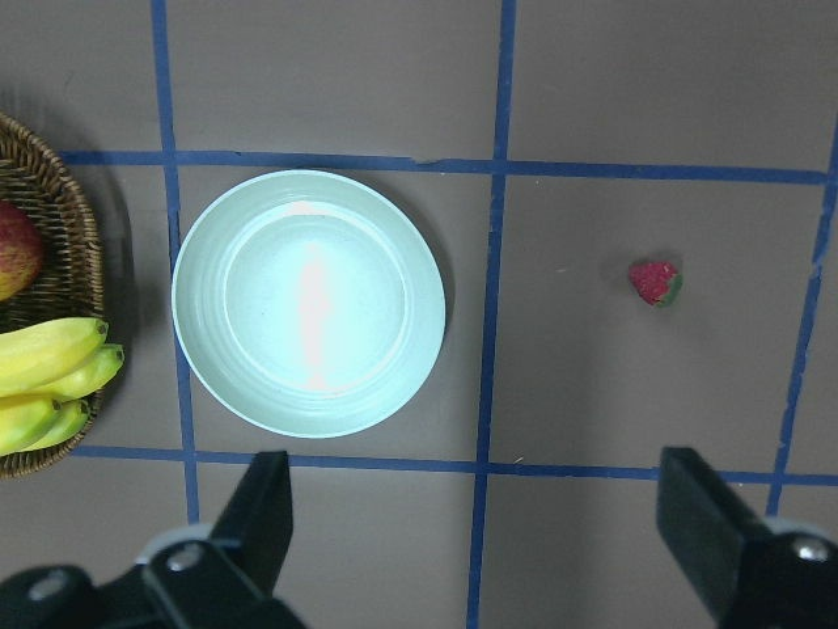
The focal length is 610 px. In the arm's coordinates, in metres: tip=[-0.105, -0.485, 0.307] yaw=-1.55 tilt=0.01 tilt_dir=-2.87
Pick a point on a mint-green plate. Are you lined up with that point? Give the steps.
Mint-green plate: at (309, 300)
Spot straight below the gripper: (452, 275)
Error right in the image ≈ -0.107 m
Error up in the image ≈ -0.017 m
Image right, in the arm's axes = (cos(yaw), sin(yaw)) = (cos(-1.55), sin(-1.55)) = (0.021, -1.000)
Image up, in the arm's axes = (-sin(yaw), cos(yaw)) = (1.000, 0.021)
Move = error right × image right + error up × image up = -0.107 × (0.021, -1.000) + (-0.017) × (1.000, 0.021) = (-0.019, 0.107) m
Target = tip + move = (-0.105, -0.485) + (-0.019, 0.107) = (-0.124, -0.378) m
Length of the move = √((-0.019)² + 0.107²) = 0.109 m
Lined up (within 0.02 m)? 0.109 ≥ 0.02, so no
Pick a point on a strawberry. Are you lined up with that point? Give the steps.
Strawberry: at (656, 281)
Spot straight below the gripper: (452, 275)
Error right in the image ≈ 0.142 m
Error up in the image ≈ -0.002 m
Image right, in the arm's axes = (cos(yaw), sin(yaw)) = (cos(-1.55), sin(-1.55)) = (0.021, -1.000)
Image up, in the arm's axes = (-sin(yaw), cos(yaw)) = (1.000, 0.021)
Move = error right × image right + error up × image up = 0.142 × (0.021, -1.000) + (-0.002) × (1.000, 0.021) = (0.001, -0.142) m
Target = tip + move = (-0.105, -0.485) + (0.001, -0.142) = (-0.104, -0.627) m
Length of the move = √(0.001² + (-0.142)²) = 0.142 m
Lined up (within 0.02 m)? 0.142 ≥ 0.02, so no
